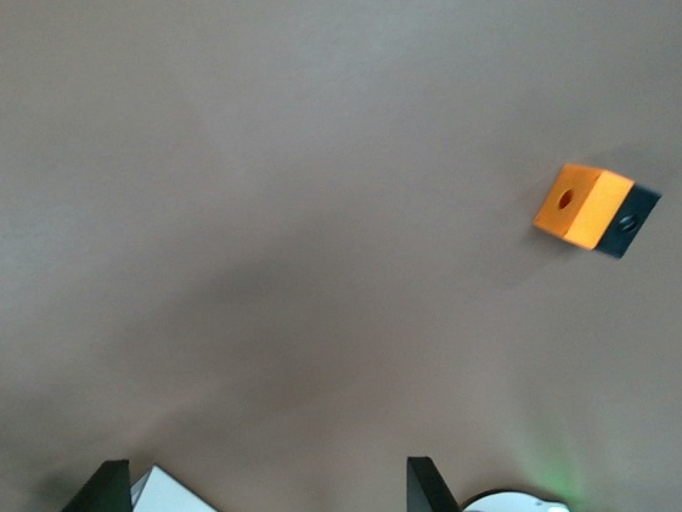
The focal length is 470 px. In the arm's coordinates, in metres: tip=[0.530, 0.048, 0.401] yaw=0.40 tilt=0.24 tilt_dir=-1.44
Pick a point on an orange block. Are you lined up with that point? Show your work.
Orange block: at (582, 204)
Spot straight below the gripper: (308, 227)
Gap right in the image: about 0.270 m
Gap up in the image: about 0.037 m
Image right, in the arm's axes = (cos(yaw), sin(yaw)) = (cos(0.40), sin(0.40)) = (0.921, 0.389)
Image up, in the arm's axes = (-sin(yaw), cos(yaw)) = (-0.389, 0.921)
Move = gap right * image right + gap up * image up = 0.270 * (0.921, 0.389) + 0.037 * (-0.389, 0.921) = (0.234, 0.139) m
New position = tip + move = (0.530, 0.048) + (0.234, 0.139) = (0.764, 0.187) m
Distance to move = sqrt(0.234^2 + 0.139^2) = 0.272 m
Lined up (within 0.02 m)? 0.272 >= 0.02, so no
